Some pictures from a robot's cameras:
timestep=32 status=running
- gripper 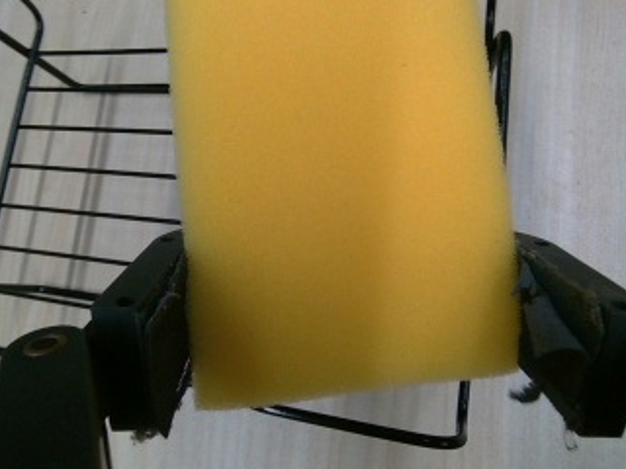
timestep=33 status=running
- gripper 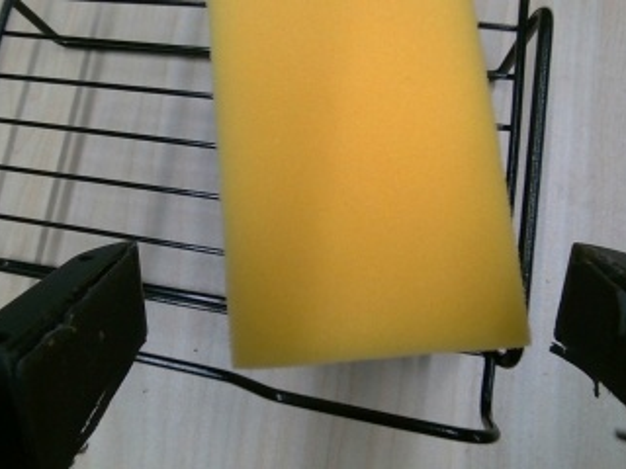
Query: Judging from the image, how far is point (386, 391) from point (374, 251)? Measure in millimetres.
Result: approx. 82 millimeters
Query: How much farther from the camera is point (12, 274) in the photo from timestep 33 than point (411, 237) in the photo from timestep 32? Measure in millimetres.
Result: 89 millimeters
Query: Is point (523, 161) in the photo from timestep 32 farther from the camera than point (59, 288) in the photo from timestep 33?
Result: yes
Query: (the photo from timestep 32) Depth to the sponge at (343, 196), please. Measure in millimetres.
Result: approx. 86 millimeters
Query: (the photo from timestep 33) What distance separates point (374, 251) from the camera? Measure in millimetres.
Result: approx. 97 millimeters
